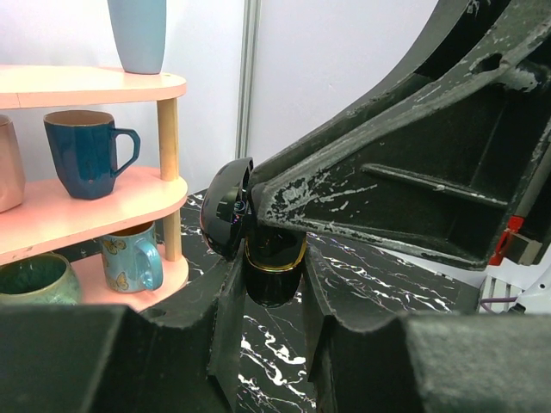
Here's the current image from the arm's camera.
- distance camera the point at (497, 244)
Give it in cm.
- The camera is separated from the point at (497, 244) by 11.1 cm.
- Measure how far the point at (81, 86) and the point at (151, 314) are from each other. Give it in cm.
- The direct distance between the point at (81, 86) and the point at (151, 314) works out to 38.4 cm.
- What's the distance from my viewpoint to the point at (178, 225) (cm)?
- The distance from the camera to the point at (178, 225) is 61.4 cm.
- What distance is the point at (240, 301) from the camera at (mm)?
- The distance from the camera to the point at (240, 301) is 112 mm.
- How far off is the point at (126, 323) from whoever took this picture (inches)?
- The distance between the lens and the point at (126, 323) is 1.4 in.
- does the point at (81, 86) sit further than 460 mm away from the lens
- no
